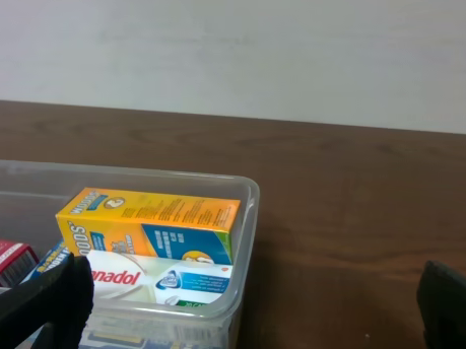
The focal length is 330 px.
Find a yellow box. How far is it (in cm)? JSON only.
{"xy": [173, 226], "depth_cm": 23.7}
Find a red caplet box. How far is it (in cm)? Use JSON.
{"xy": [6, 262], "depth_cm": 25.4}
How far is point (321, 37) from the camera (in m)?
0.533
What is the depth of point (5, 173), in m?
0.297
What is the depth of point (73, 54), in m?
0.634
